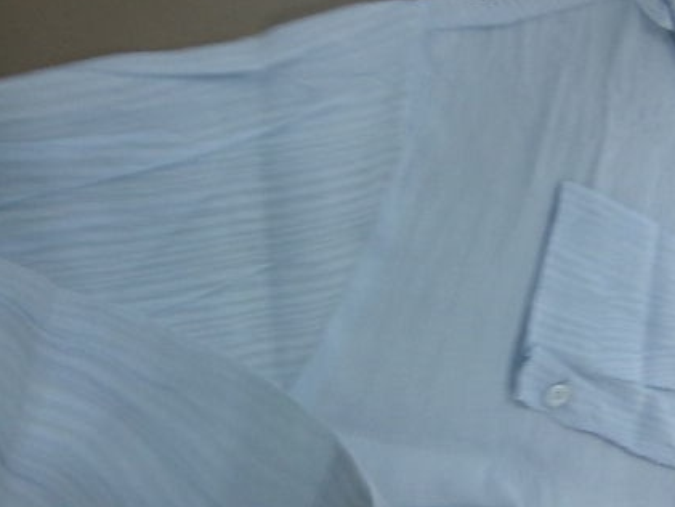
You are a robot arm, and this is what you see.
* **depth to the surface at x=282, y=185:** 31.0 centimetres
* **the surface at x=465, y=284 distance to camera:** 35.3 centimetres
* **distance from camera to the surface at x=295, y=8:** 31.1 centimetres
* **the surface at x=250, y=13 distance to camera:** 30.2 centimetres
